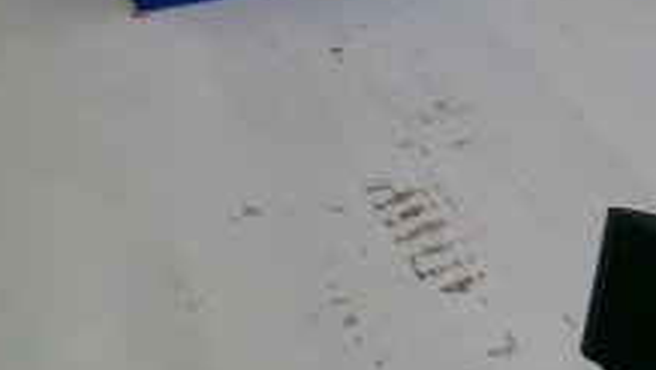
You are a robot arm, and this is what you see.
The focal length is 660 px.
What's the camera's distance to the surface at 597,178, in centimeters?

36.8 centimeters

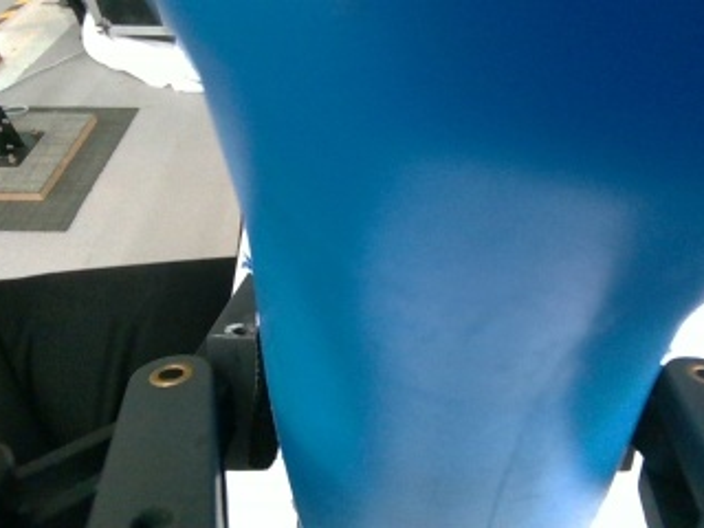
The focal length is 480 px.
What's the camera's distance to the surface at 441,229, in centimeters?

4.6 centimeters

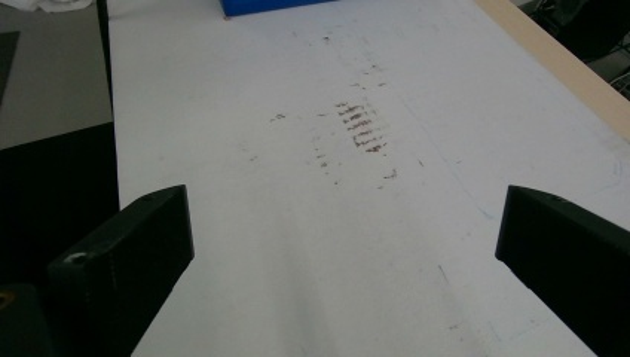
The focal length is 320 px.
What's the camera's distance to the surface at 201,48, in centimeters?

39.5 centimeters

